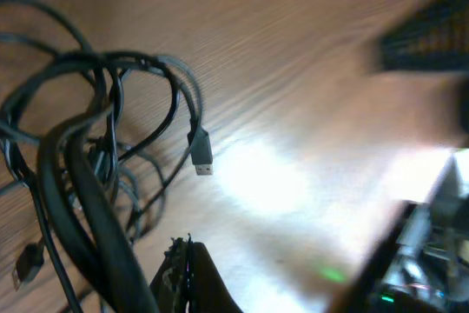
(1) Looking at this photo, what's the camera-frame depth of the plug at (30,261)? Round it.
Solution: about 16 centimeters
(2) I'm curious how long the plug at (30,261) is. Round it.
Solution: about 3 centimeters
